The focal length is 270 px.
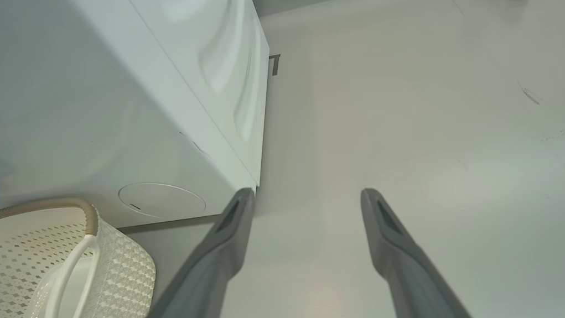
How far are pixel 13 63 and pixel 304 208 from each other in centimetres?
33.5

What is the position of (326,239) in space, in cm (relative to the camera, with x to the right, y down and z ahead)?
(6.0, 11.0, 35.9)

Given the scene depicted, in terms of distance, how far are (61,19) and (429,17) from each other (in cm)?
66.3

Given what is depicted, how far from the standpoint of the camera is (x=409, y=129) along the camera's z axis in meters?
0.435

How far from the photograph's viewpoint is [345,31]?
2.217 ft

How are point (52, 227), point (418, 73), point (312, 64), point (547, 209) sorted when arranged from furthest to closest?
point (312, 64), point (418, 73), point (52, 227), point (547, 209)

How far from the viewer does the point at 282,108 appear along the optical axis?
1.863ft

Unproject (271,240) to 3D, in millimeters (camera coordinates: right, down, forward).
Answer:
(-16, 118, 383)

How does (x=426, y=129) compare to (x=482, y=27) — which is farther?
(x=482, y=27)

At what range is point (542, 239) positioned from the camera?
279mm

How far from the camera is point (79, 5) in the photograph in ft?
0.647

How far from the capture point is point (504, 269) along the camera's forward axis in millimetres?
272

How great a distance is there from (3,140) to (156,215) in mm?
186

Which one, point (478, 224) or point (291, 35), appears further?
point (291, 35)

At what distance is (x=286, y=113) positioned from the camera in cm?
55.2

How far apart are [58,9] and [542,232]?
493 millimetres

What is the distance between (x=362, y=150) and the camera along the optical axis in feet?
1.438
